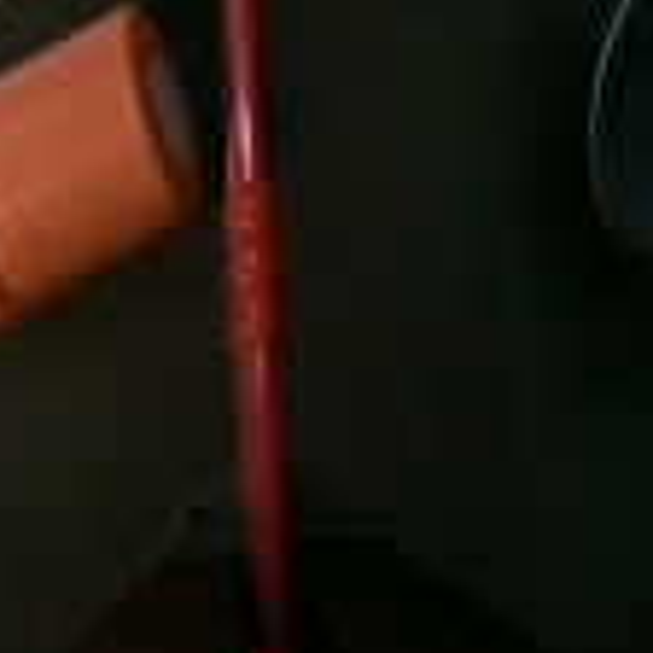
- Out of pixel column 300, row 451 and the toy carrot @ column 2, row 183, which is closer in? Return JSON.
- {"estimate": "toy carrot @ column 2, row 183"}
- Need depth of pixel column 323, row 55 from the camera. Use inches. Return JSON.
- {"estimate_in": 7.6}
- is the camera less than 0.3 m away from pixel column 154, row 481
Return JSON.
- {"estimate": true}
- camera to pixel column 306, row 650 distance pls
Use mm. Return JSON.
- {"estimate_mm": 105}
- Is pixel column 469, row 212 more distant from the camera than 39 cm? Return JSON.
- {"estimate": false}
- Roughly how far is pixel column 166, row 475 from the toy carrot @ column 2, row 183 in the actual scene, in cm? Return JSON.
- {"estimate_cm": 7.1}
